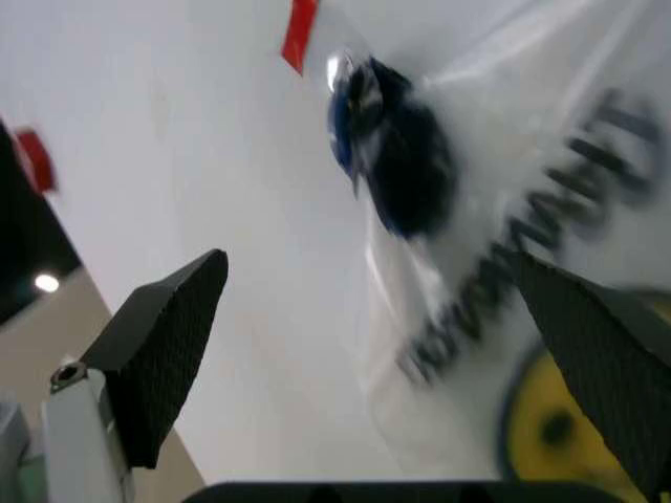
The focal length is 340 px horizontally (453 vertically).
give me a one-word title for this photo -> gripper
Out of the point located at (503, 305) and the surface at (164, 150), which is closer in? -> the point located at (503, 305)
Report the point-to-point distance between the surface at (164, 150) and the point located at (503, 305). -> ~16.1 inches
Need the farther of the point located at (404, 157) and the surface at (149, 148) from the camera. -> the surface at (149, 148)
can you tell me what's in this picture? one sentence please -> a blurry view between two dark gripper fingers of a white surface with a printed plastic bag, a shiny dark blue crumpled item and some bits of red.
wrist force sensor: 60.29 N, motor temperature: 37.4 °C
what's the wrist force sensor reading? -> 60.29 N
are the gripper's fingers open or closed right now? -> open
